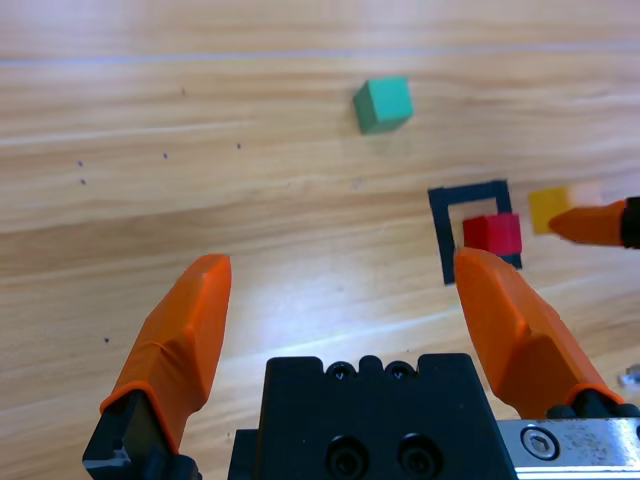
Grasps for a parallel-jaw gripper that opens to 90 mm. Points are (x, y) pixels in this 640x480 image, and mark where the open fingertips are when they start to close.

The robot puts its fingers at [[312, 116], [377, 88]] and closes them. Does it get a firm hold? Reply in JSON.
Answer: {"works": false, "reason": "finger_hits_object"}

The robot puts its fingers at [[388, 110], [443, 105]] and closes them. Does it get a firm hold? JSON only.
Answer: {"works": false, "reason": "finger_hits_object"}

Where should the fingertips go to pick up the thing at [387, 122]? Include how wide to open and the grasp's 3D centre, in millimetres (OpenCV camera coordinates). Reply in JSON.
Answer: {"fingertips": [[353, 73], [391, 150]], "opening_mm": 87, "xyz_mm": [54, -132, 398]}

